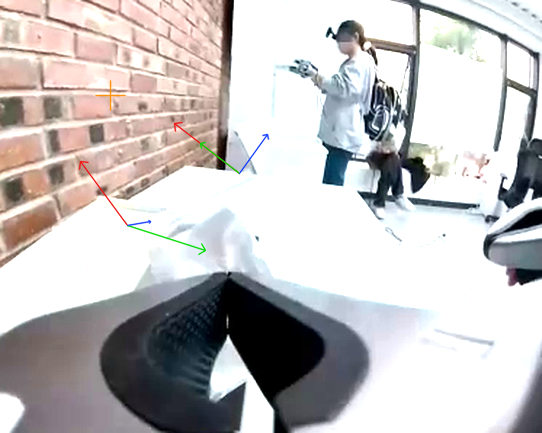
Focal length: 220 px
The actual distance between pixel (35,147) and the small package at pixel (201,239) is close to 35 cm.
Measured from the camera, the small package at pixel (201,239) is 12 cm away.
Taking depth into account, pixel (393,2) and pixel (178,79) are 318 cm apart.
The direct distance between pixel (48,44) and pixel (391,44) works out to 332 cm.
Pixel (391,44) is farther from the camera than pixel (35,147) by 193 cm.
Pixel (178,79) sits 61 cm from the camera.
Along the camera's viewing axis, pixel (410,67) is 230 cm out.
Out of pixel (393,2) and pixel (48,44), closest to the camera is pixel (48,44).
